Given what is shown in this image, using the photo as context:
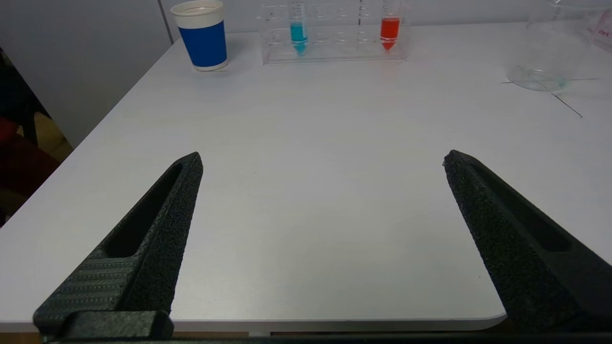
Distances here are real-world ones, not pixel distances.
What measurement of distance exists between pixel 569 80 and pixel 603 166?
0.169 m

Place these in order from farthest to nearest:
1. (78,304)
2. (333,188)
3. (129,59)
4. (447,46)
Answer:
(129,59) → (447,46) → (333,188) → (78,304)

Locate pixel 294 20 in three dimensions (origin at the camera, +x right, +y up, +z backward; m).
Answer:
(-0.013, 0.242, -0.498)

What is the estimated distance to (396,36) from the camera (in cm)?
47.9

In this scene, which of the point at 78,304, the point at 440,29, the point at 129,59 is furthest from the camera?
the point at 129,59

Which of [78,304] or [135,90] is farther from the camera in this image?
[135,90]

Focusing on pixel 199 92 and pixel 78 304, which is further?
pixel 199 92

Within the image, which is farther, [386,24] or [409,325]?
[386,24]

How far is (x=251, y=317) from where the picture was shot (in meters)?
0.203

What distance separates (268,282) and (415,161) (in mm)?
187

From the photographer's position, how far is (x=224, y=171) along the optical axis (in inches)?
12.41

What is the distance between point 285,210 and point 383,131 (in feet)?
0.508

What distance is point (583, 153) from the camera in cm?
30.7

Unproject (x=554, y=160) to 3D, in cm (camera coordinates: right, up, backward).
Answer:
(24.8, 0.9, -30.1)

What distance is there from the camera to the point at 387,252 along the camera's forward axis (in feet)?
0.773

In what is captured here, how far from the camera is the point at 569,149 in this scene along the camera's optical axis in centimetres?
31.2

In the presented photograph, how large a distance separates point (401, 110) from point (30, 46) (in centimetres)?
94.8

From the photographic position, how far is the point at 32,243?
26.1 centimetres

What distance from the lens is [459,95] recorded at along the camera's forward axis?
0.401 m

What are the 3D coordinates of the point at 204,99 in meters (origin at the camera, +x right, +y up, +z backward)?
(-0.137, 0.098, -0.429)

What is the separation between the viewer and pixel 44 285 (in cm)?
23.1

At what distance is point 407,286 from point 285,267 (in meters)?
0.088

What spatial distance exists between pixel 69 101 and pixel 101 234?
86.0cm
